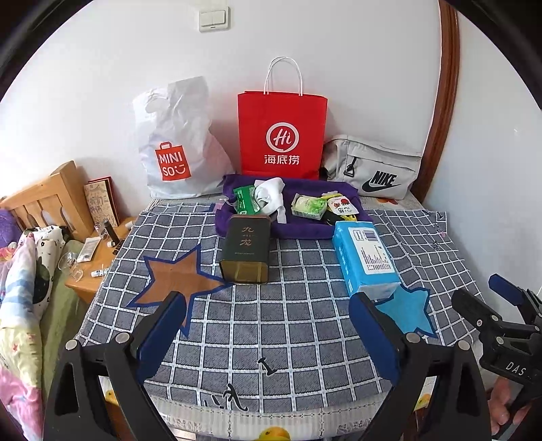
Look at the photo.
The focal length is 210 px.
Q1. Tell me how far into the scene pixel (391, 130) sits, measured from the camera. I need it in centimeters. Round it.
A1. 58 cm.

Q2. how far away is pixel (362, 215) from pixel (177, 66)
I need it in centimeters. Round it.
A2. 68 cm.

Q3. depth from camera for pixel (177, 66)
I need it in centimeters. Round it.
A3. 43 cm.

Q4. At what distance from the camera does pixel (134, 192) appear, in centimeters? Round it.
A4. 71 cm.

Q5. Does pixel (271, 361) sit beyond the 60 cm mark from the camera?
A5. No.

